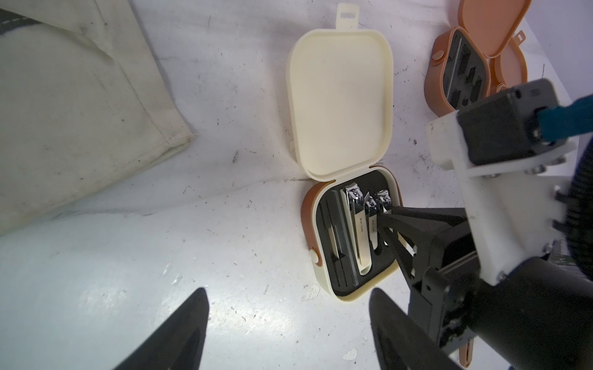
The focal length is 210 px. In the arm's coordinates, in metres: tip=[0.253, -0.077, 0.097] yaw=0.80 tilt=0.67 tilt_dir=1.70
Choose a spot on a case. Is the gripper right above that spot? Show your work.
Case: pixel (340, 60)
Where the gripper would land: (247, 253)
Gap right in the picture ≈ 0.066 m
Gap up in the picture ≈ 0.147 m
Picture right, in the arm's axes = (cos(yaw), sin(yaw)) = (cos(0.80), sin(0.80)) = (0.697, 0.717)
Picture up, in the arm's axes = (-sin(yaw), cos(yaw)) = (-0.717, 0.697)
Move = gap right × picture right + gap up × picture up = 0.066 × (0.697, 0.717) + 0.147 × (-0.717, 0.697) = (-0.059, 0.150) m
Goal = tip + move = (0.253, -0.077) + (-0.059, 0.150) = (0.194, 0.073) m
Distance to move = √((-0.059)² + 0.150²) = 0.161 m
Lined up (within 0.02 m)? 0.161 ≥ 0.02, so no
